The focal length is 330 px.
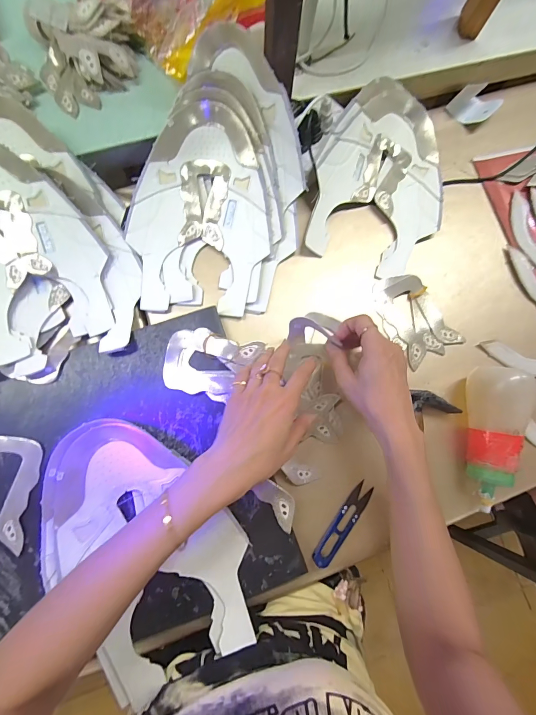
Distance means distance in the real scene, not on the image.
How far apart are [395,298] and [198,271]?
25.7 cm

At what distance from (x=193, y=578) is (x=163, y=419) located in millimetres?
163

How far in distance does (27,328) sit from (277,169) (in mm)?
360

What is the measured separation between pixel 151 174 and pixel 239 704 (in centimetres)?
50.9

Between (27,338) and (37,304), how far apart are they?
0.141 feet

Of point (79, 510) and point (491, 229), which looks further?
point (491, 229)

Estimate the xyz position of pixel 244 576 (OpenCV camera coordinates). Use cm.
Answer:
(-2.4, 22.4, 34.0)

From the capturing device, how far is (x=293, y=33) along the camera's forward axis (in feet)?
1.11

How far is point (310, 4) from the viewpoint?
40.1 centimetres

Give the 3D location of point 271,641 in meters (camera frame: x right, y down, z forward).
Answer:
(0.003, 0.267, 0.313)

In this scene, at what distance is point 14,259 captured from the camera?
395 mm

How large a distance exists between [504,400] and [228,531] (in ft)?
1.08

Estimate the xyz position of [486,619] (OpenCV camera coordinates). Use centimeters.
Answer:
(72.3, 86.7, 110.4)

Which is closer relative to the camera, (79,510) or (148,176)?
(79,510)

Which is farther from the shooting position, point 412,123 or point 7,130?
point 412,123

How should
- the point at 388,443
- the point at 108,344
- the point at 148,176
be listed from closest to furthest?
the point at 388,443 < the point at 108,344 < the point at 148,176

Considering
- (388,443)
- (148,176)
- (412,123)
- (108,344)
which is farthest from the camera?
(412,123)

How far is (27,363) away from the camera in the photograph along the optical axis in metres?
0.37

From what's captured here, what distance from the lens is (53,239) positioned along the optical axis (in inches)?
15.71

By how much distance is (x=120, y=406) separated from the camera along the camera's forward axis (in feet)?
1.20

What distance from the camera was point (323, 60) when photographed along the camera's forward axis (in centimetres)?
46.5

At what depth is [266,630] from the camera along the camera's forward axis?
0.34 m

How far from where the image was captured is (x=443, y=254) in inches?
17.46
